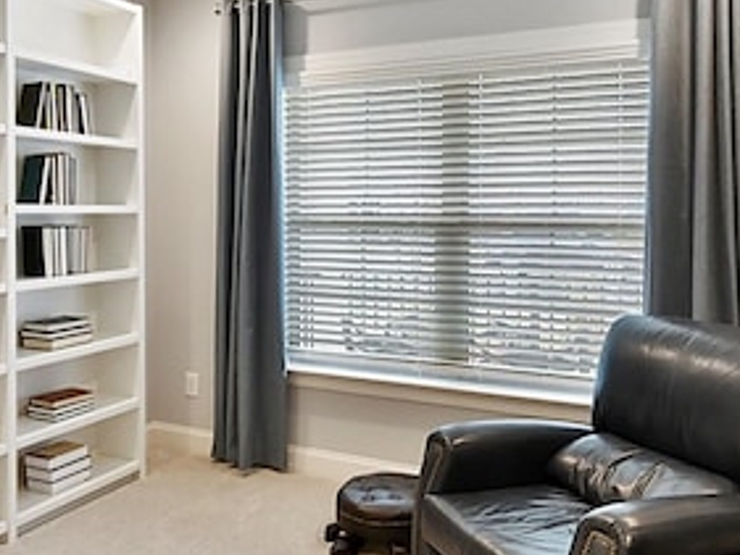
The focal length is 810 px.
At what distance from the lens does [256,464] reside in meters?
4.05

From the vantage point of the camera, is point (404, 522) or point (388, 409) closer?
point (404, 522)

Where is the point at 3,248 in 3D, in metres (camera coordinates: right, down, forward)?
(-1.43, -0.11, 3.03)

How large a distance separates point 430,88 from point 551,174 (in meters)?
0.68

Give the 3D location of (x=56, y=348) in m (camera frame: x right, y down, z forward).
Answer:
(-1.36, 0.30, 3.40)

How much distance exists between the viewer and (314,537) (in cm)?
328

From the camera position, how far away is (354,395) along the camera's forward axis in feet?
13.0

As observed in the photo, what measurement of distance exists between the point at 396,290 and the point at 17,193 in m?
1.77

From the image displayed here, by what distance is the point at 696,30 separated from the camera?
3.11m

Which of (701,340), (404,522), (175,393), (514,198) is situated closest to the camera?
(701,340)

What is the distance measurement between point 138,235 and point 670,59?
2.41 m

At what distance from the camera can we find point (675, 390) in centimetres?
250

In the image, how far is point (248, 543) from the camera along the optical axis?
126 inches

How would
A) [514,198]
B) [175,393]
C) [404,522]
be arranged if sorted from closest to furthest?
[404,522] < [514,198] < [175,393]

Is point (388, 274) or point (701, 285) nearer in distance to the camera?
point (701, 285)

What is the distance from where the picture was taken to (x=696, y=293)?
314 centimetres

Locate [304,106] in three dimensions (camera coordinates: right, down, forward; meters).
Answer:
(-0.34, -0.86, 3.99)

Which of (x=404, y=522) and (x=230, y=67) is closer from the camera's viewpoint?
(x=404, y=522)

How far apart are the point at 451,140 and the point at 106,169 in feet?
5.51

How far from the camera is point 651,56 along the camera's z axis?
3.22m

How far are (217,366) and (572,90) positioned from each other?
217 centimetres

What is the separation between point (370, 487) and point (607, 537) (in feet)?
5.00

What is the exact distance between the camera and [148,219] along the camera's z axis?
433 centimetres
